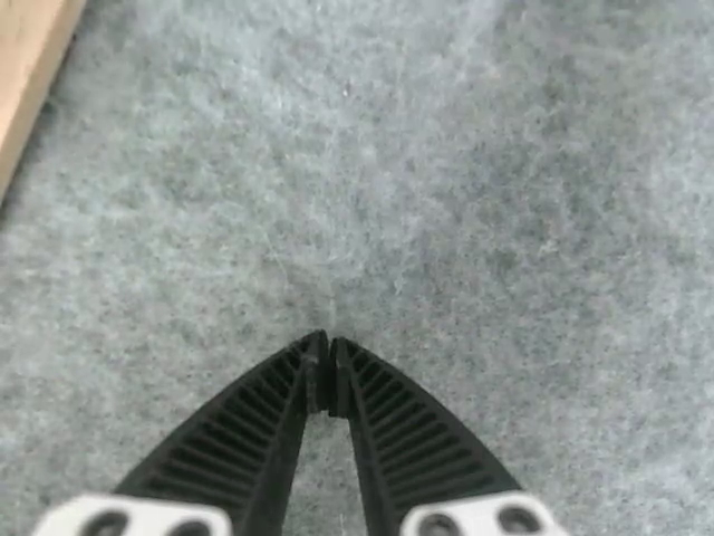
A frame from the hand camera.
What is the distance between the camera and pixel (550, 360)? 13.0cm.
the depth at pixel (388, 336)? 12.4cm.
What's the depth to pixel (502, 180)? 12.1cm.
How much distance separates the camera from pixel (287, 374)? 11.0cm.
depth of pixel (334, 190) 11.7cm.
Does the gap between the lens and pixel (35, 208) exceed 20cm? Nope.
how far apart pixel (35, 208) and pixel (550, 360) 12.6cm.
